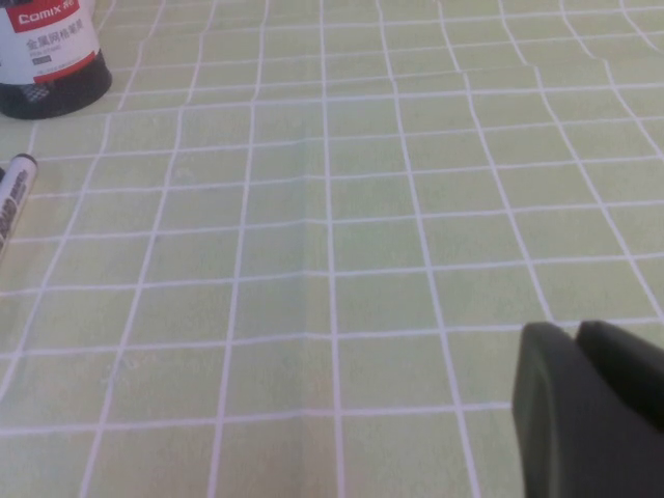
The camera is 0.219 m above the tabletop.
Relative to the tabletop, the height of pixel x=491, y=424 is 0.000 m.
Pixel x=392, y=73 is 0.000 m above the tabletop.
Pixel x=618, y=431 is 0.144 m above the tabletop.
